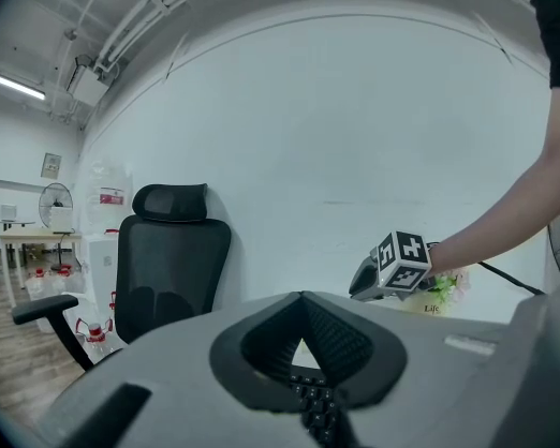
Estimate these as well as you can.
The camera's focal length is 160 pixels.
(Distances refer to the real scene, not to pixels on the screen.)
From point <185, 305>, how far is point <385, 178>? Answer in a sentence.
The distance is about 79 centimetres.
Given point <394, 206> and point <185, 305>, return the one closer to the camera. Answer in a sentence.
That would be point <394, 206>.
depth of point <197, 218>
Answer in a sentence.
The camera is 57 centimetres from point <197, 218>.
